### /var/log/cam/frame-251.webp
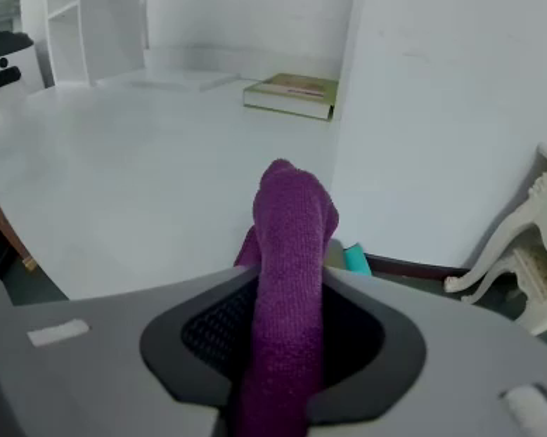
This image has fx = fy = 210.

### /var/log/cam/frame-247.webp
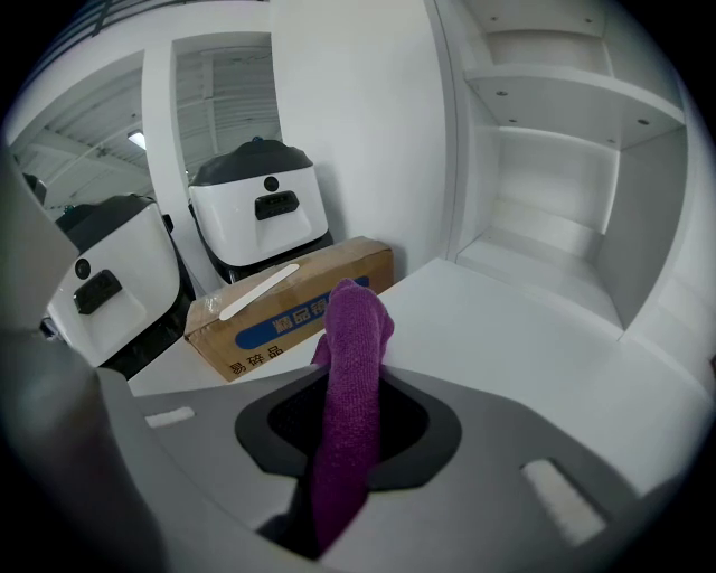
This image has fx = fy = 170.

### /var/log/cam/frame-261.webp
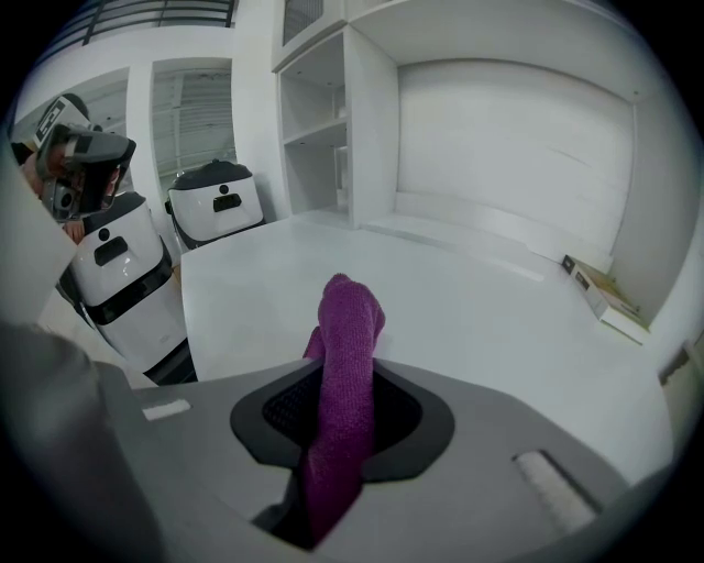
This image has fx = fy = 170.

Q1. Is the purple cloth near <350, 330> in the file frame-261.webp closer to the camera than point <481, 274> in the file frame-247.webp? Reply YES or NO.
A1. YES

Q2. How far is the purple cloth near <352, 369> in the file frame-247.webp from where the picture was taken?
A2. 7.7 centimetres

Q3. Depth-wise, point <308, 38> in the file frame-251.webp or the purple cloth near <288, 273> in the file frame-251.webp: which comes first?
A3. the purple cloth near <288, 273> in the file frame-251.webp

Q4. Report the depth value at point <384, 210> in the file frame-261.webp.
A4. 48.2 centimetres

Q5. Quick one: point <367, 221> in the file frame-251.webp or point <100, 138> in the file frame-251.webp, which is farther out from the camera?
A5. point <367, 221> in the file frame-251.webp

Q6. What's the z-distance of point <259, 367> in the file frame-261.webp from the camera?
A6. 11.7 centimetres

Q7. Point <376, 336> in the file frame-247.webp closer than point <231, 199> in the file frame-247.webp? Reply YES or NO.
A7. YES

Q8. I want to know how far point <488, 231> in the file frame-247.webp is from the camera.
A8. 29.7 centimetres

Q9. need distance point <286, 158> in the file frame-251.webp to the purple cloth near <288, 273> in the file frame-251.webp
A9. 17.5 centimetres

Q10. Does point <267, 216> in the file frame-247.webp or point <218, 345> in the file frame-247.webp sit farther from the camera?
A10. point <267, 216> in the file frame-247.webp

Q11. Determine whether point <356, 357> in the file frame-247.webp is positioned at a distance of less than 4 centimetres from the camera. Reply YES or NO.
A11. NO

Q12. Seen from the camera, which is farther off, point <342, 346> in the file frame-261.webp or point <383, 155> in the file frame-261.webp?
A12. point <383, 155> in the file frame-261.webp

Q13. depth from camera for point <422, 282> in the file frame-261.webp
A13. 21.6 centimetres

